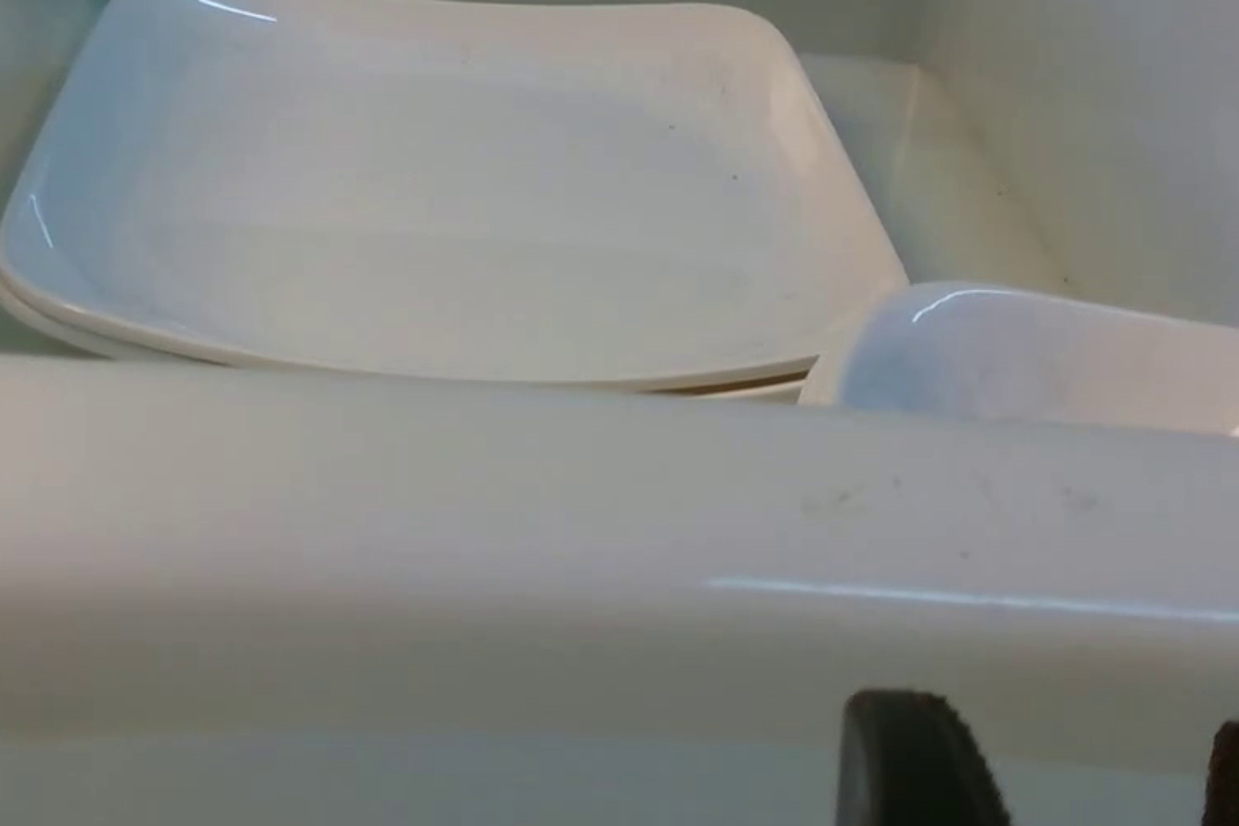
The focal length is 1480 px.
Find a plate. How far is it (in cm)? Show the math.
Position in the image: (361, 182)
Edge pixels: (33, 154), (873, 213)
Size in the image = sqrt((873 - 33)**2 + (213 - 154)**2) = 842 px
Physical size ~ 22.5 cm
Depth = focal length * physical size / size in the image = 1480 * 22.5 / 842 = 39.5 cm
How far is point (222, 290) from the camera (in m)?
0.37
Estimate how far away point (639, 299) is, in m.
0.40
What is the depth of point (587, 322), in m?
0.38
